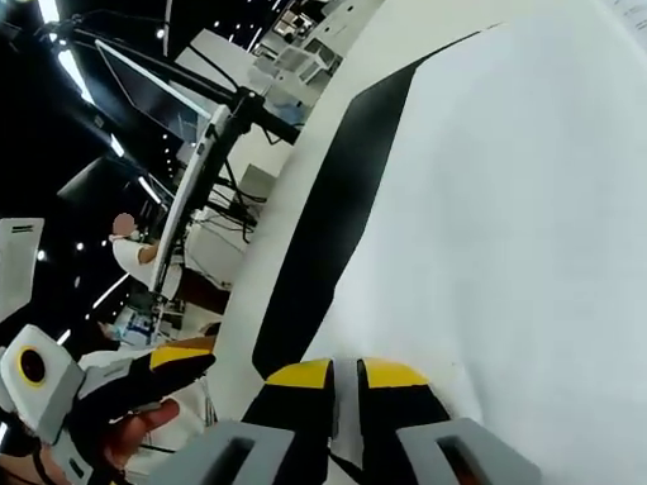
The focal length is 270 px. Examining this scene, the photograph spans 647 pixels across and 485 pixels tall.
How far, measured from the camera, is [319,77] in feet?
8.881

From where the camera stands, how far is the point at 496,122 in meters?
0.099

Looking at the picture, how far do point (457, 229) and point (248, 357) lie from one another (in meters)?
0.207

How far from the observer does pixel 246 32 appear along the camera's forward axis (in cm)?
368.3

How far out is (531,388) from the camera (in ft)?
0.165

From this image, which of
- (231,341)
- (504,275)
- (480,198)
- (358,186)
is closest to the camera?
(504,275)

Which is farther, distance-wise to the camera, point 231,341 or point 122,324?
point 122,324

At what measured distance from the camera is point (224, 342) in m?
0.299

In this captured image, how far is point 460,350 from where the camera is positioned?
0.077 m

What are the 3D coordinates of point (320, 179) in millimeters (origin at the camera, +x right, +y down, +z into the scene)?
(-3, -60, 248)

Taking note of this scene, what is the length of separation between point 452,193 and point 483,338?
6.6 cm

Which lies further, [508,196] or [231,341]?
[231,341]

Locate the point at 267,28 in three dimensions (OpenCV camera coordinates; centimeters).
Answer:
(-111.9, -399.3, 373.8)

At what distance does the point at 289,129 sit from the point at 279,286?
357 mm

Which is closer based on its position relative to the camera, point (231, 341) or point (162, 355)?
point (162, 355)

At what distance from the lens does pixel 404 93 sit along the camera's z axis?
18.7cm

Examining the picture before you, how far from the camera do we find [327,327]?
0.147 m

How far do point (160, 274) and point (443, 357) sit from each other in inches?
14.83

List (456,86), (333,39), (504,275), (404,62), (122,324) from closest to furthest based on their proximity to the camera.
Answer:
(504,275), (456,86), (404,62), (333,39), (122,324)

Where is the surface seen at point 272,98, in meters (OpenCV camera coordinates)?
(-0.773, -2.123, 3.488)

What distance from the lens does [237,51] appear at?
133.32 inches

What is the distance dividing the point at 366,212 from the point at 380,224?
0.019 meters

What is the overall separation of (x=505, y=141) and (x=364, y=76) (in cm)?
26.0
